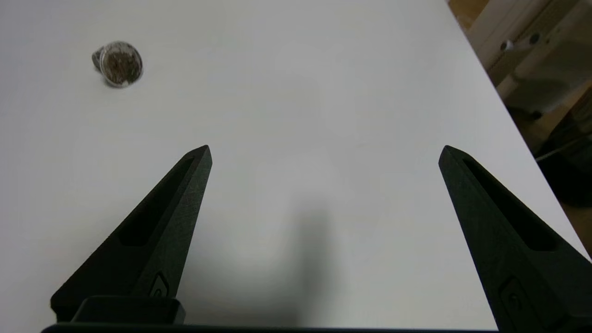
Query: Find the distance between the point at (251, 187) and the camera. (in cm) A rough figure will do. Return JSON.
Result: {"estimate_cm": 23}
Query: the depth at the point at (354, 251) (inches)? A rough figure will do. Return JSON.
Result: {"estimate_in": 9}
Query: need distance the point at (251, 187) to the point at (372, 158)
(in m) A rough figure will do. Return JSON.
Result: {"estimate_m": 0.12}
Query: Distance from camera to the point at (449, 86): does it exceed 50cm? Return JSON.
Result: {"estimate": false}
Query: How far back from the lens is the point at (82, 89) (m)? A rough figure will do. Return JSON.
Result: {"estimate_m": 0.25}
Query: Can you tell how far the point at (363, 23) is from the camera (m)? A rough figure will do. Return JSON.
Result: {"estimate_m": 0.41}
